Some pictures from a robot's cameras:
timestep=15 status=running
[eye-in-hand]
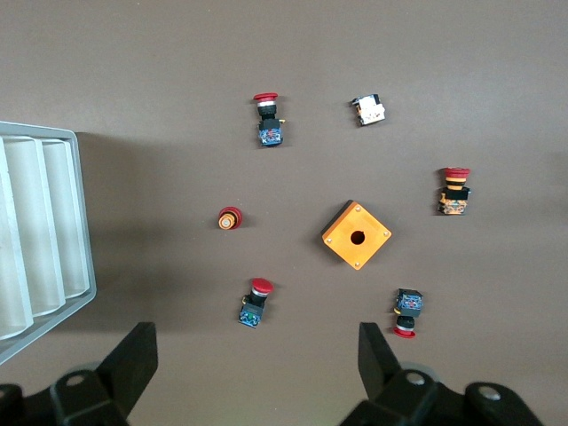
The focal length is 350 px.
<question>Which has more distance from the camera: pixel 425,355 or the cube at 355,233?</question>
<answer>That would be pixel 425,355.</answer>
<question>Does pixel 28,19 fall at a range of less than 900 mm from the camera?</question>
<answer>yes</answer>
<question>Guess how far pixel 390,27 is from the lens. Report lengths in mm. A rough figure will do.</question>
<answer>Roughly 527 mm.</answer>
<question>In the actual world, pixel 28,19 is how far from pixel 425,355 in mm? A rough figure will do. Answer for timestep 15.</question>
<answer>It's about 862 mm.</answer>
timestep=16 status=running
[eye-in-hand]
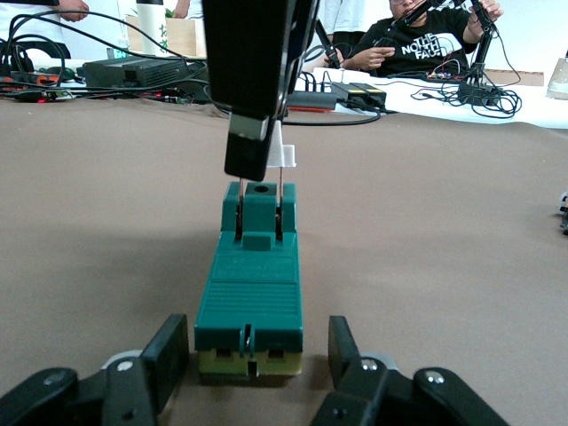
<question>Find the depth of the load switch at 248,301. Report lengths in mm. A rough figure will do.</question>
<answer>It's 146 mm away.</answer>
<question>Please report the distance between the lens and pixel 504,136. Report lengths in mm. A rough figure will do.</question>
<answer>I'd estimate 529 mm.</answer>
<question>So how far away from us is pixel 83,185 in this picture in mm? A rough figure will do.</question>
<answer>It's roughly 304 mm from the lens.</answer>
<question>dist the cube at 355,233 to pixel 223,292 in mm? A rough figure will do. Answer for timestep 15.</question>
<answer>Best guess: 253 mm.</answer>
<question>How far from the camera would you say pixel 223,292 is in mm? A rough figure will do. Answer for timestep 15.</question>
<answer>It's roughly 603 mm from the lens.</answer>
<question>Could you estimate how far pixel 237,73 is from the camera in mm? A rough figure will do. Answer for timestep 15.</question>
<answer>Estimated at 542 mm.</answer>
